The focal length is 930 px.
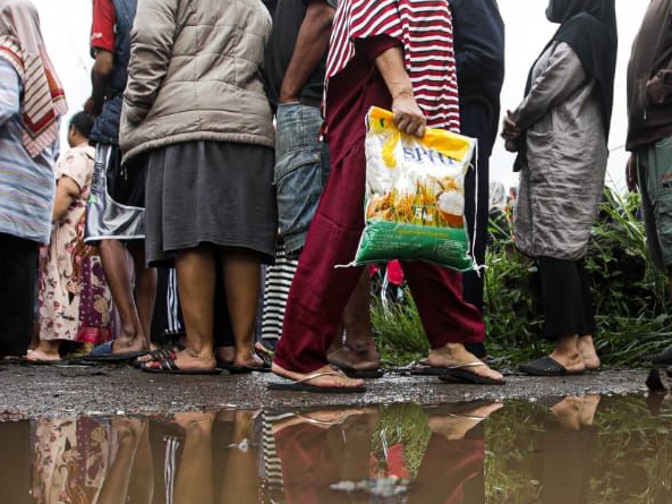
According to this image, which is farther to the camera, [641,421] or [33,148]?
[33,148]

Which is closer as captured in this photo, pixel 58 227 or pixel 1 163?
pixel 1 163

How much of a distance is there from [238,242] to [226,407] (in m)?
1.07

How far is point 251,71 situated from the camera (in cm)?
393

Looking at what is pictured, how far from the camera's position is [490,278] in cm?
540

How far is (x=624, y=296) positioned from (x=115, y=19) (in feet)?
10.1

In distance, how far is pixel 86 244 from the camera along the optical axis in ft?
19.9

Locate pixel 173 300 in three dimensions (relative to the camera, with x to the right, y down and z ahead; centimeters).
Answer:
(-96, 30, 590)

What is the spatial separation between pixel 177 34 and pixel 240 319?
1.18 meters

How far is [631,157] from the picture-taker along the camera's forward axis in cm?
436

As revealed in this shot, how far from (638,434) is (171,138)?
2.35 m

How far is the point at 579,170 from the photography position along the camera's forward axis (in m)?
4.02

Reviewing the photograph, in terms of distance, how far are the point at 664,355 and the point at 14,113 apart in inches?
136

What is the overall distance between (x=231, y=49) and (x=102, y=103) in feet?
3.62

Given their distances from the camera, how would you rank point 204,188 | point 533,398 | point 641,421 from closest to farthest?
point 641,421
point 533,398
point 204,188

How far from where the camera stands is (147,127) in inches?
154

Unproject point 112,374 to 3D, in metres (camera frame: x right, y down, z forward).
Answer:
(-0.98, 0.55, 4.36)

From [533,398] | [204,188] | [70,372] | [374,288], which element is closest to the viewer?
[533,398]

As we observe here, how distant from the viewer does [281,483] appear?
1.63 m

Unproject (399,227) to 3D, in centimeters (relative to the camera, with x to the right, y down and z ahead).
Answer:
(21, -8, 293)

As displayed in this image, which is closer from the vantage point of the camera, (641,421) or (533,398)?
(641,421)

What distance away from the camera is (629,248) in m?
5.22

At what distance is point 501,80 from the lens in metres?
4.13
